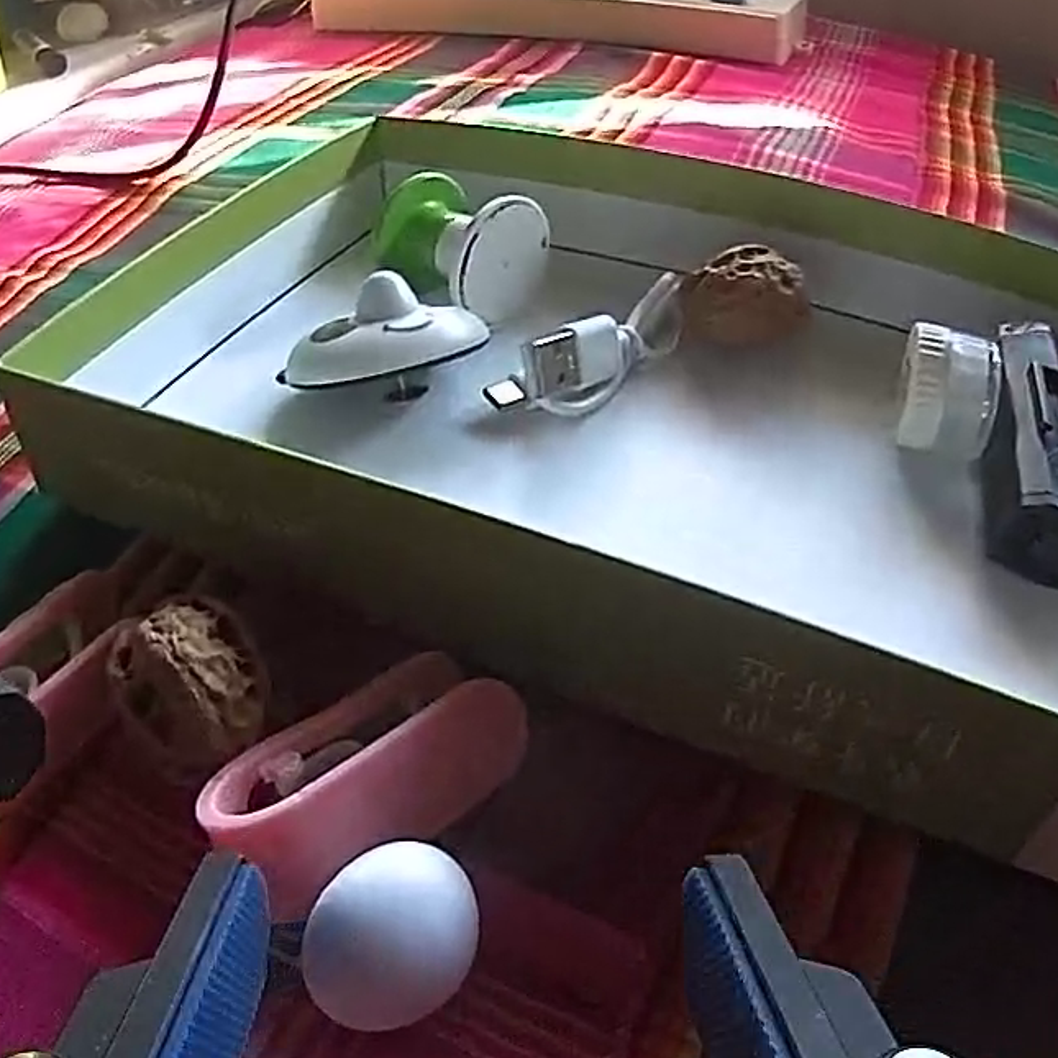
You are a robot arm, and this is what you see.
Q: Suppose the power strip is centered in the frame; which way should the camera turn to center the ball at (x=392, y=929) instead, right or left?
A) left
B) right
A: A) left
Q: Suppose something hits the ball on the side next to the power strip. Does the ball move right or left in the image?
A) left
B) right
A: A) left
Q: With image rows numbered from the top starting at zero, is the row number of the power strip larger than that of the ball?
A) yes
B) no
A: B) no
